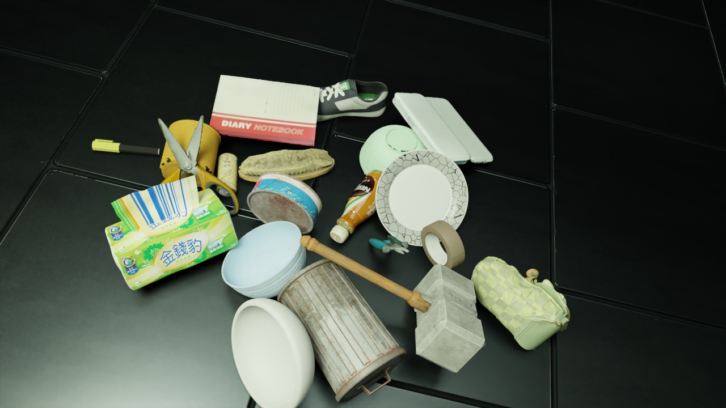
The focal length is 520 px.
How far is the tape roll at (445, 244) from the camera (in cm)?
97.5
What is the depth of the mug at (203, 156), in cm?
99.9
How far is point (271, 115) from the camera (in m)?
1.059
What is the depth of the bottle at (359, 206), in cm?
101.4
